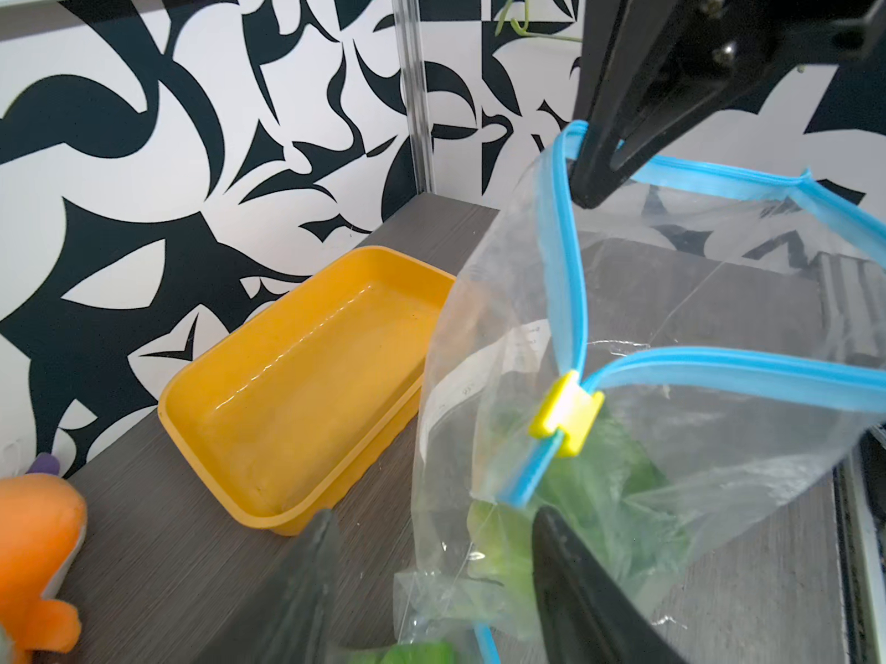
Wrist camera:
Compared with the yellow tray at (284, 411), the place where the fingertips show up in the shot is lower.
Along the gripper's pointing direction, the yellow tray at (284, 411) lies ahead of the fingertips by 29.8 cm.
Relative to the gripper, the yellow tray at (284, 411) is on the left.
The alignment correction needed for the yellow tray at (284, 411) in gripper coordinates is 17.9 cm to the left and 21.4 cm down.
